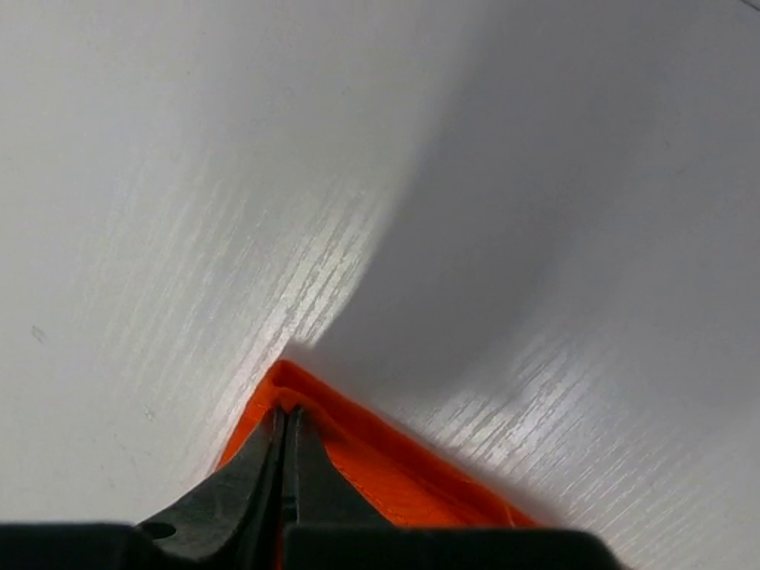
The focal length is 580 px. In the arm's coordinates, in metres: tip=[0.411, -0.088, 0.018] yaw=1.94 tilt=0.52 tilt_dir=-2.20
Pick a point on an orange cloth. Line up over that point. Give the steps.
Orange cloth: at (417, 489)
Spot straight below the gripper: (296, 411)
Gap right in the image ≈ 0.033 m
Gap up in the image ≈ -0.016 m
Image right, in the arm's axes = (cos(yaw), sin(yaw)) = (cos(1.94), sin(1.94)) = (-0.361, 0.933)
Image up, in the arm's axes = (-sin(yaw), cos(yaw)) = (-0.933, -0.361)
Move = gap right × image right + gap up × image up = 0.033 × (-0.361, 0.933) + (-0.016) × (-0.933, -0.361) = (0.003, 0.037) m
New position = tip + move = (0.411, -0.088) + (0.003, 0.037) = (0.414, -0.051) m
Length of the move = √(0.003² + 0.037²) = 0.037 m
Lined up to begin with (within 0.02 m)? 0.037 ≥ 0.02, so no
